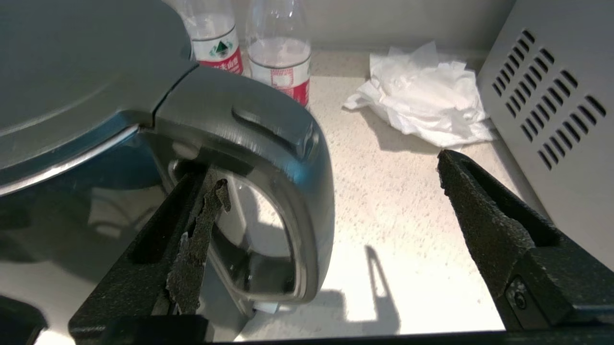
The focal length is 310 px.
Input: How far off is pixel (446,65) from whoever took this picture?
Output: Depth: 45.7 centimetres.
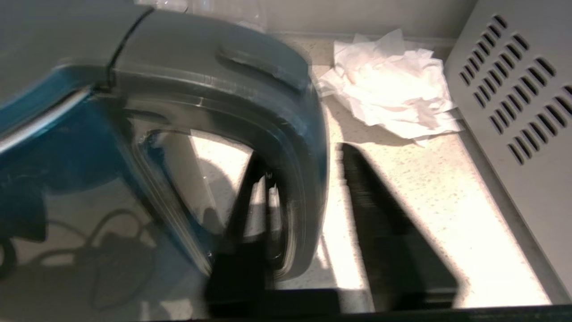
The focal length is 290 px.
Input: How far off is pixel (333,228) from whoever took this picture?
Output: Depth: 28.2 centimetres.
